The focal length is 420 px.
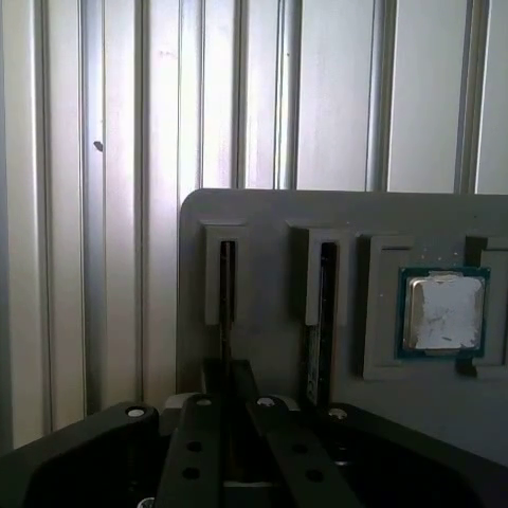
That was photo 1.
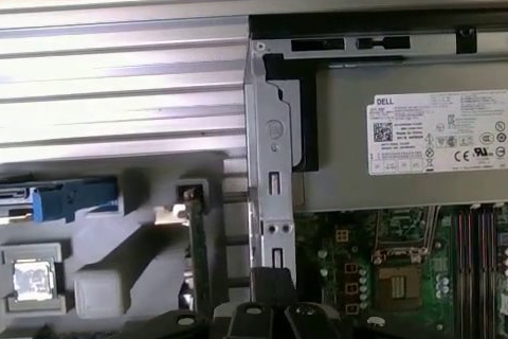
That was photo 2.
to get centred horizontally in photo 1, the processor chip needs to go left.
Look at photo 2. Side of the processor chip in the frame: left.
